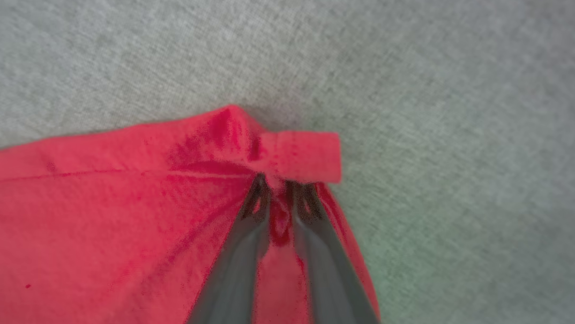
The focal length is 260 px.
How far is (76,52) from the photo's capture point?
95 millimetres

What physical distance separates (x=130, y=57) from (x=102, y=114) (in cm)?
2.7

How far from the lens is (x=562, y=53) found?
0.078 meters

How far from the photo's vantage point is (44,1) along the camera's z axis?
0.290 ft

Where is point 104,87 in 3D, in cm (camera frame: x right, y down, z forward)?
(-7.2, -3.0, 9.9)

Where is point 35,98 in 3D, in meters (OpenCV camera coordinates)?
(-0.105, -0.027, 0.101)

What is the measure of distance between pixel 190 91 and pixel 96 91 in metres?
0.040

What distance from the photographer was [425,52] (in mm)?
81

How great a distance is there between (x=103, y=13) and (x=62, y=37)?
20 mm

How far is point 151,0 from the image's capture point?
0.292 ft

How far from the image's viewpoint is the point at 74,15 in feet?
0.296

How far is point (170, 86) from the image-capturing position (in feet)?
0.320

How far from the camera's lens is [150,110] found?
0.101 m

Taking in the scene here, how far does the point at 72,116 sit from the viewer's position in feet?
0.339

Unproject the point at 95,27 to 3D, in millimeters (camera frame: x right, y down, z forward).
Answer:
(-71, -50, 92)
